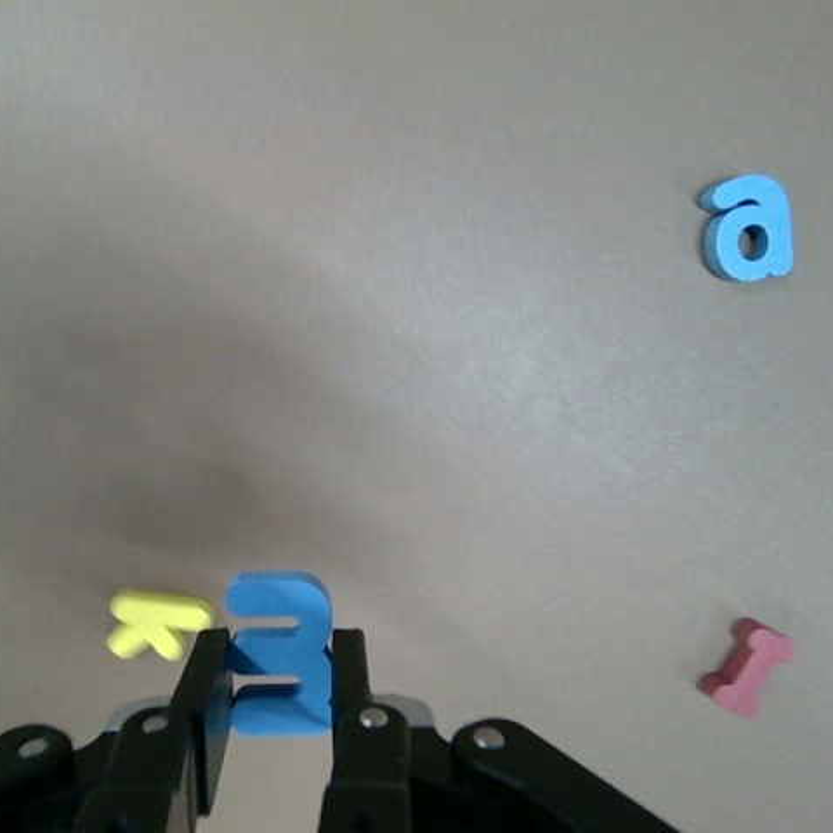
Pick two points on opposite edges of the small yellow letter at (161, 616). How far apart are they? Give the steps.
Physical size ≈ 2.2 cm
Endpoints: (160, 654), (162, 592)
Size in the image = √((162 - 160)² + (654 - 592)²) = 62 px
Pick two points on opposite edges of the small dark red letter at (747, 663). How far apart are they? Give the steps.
Physical size ≈ 3.2 cm
Endpoints: (722, 706), (770, 628)
Size in the image = √((770 - 722)² + (706 - 628)²) = 92 px
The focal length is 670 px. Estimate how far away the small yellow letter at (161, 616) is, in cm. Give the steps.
Distance from the camera = focal length × physical size / size in the image = 670 × 2.2 / 62 = 23.8 cm
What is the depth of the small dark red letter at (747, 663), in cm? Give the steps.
Distance from the camera = focal length × physical size / size in the image = 670 × 3.2 / 92 = 23.3 cm
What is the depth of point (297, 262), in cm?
21.8
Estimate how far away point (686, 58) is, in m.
0.206
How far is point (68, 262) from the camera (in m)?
0.220
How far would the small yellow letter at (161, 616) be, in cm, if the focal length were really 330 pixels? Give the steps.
Distance from the camera = focal length × physical size / size in the image = 330 × 2.2 / 62 = 11.7 cm
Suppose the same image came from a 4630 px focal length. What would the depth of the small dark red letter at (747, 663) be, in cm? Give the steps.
Distance from the camera = focal length × physical size / size in the image = 4630 × 3.2 / 92 = 161.0 cm
